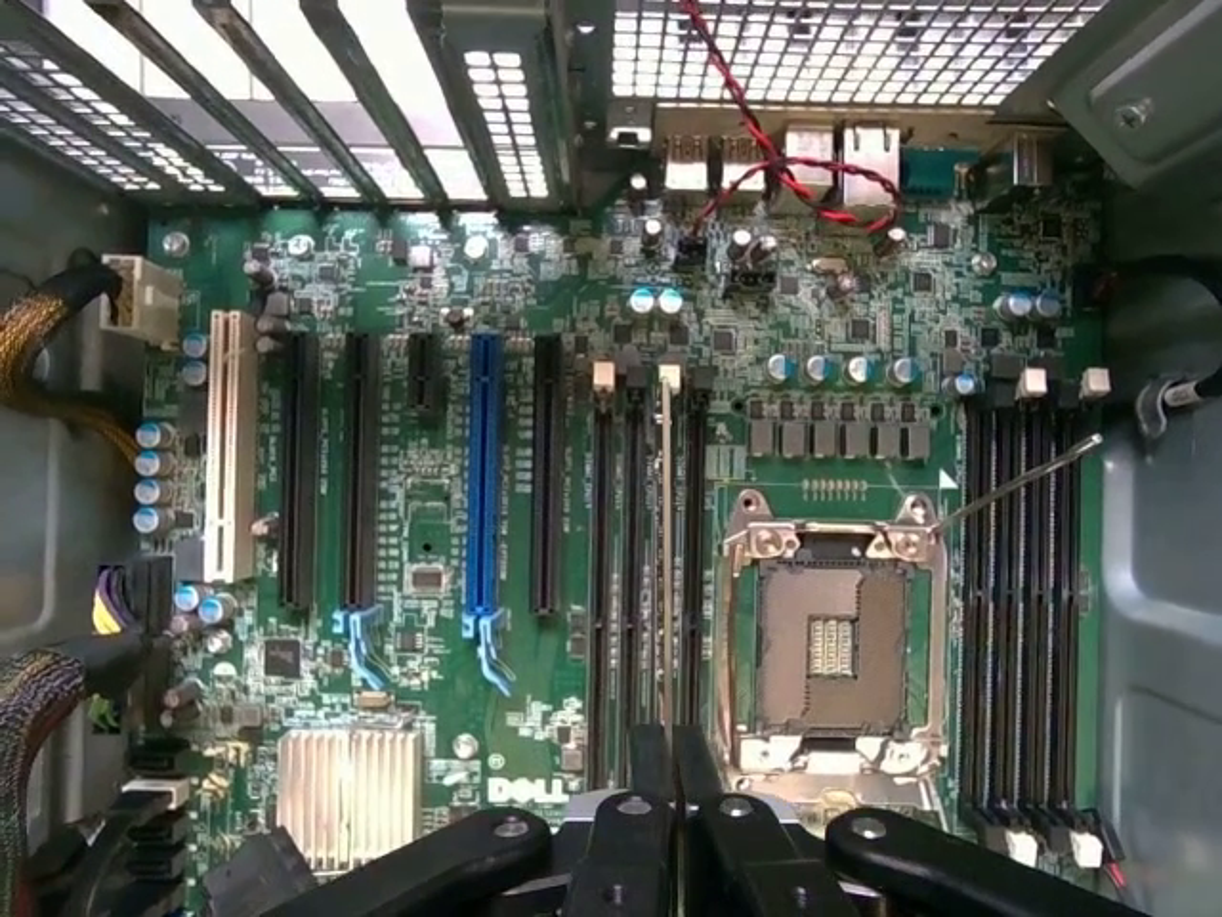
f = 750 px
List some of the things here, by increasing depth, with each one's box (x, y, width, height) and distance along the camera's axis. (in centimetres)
- red wire: [678, 0, 223, 233], 22.2 cm
- black expansion slot: [678, 367, 36, 357], 23.2 cm
- white expansion slot: [204, 311, 54, 272], 23.5 cm
- blue expansion slot: [462, 334, 48, 361], 24.0 cm
- black memory slot: [279, 332, 42, 279], 24.1 cm
- black expansion slot: [531, 334, 34, 283], 24.2 cm
- silver metal heatsink: [277, 730, 145, 143], 24.3 cm
- black expansion slot: [407, 332, 40, 92], 24.3 cm
- black memory slot: [342, 334, 40, 274], 24.5 cm
- black memory slot: [1050, 413, 31, 395], 24.5 cm
- black memory slot: [989, 409, 31, 405], 24.6 cm
- black memory slot: [1020, 407, 36, 403], 24.7 cm
- black expansion slot: [617, 365, 30, 420], 24.7 cm
- black memory slot: [959, 405, 32, 413], 24.8 cm
- green motherboard: [145, 189, 959, 692], 25.1 cm

